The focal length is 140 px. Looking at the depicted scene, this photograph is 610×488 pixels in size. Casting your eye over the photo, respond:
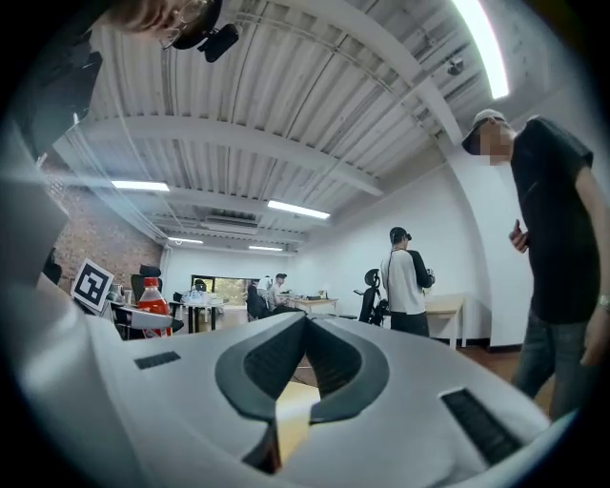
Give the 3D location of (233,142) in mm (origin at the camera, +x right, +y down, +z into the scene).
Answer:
(-803, -1132, 1351)

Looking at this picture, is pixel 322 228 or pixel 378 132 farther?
pixel 322 228

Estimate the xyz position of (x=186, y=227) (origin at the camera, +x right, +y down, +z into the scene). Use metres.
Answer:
(-3.321, -0.420, 3.378)

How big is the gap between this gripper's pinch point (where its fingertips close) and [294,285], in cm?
520.7

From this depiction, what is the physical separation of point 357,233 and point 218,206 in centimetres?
282.8

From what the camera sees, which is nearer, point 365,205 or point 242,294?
point 365,205

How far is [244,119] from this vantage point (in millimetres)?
1306

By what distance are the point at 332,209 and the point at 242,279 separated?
12.385ft

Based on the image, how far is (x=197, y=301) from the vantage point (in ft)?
5.536

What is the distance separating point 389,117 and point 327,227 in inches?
109.39

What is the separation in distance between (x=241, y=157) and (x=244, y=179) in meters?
0.492

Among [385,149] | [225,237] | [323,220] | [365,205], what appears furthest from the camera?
[225,237]

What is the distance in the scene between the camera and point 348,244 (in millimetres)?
3096

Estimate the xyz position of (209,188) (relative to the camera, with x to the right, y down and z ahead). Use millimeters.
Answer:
(-1830, -1036, 2380)

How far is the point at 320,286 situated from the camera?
151.64 inches

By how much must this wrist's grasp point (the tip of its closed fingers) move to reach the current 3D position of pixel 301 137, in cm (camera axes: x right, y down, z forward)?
(-3.5, -140.0, 151.8)

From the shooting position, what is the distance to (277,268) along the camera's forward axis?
5.227 m

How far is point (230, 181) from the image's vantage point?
230.1 centimetres

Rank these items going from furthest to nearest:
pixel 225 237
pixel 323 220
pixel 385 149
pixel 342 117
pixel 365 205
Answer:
1. pixel 225 237
2. pixel 323 220
3. pixel 365 205
4. pixel 385 149
5. pixel 342 117

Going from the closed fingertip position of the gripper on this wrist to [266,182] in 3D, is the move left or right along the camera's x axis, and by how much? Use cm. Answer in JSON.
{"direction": "left", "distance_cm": 67.7}

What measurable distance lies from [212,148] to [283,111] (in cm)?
110.7

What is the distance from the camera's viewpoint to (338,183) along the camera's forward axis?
248.3cm

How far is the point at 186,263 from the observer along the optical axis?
3932mm

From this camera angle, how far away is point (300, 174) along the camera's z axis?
2289 mm

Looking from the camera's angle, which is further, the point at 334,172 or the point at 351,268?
the point at 351,268

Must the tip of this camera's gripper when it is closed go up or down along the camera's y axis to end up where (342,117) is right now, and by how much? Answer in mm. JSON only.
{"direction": "up", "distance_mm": 1500}

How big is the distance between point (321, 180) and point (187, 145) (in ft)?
7.037
